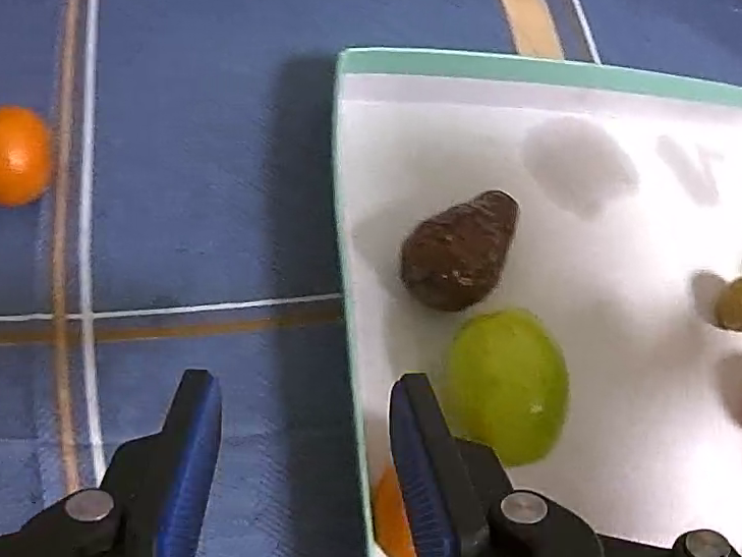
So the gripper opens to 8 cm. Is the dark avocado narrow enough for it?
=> yes
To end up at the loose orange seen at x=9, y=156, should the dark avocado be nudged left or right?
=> left
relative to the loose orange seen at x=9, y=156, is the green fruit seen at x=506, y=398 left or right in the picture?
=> right
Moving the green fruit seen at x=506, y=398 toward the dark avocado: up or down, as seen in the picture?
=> up
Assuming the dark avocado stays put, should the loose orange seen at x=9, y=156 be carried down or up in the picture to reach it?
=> down
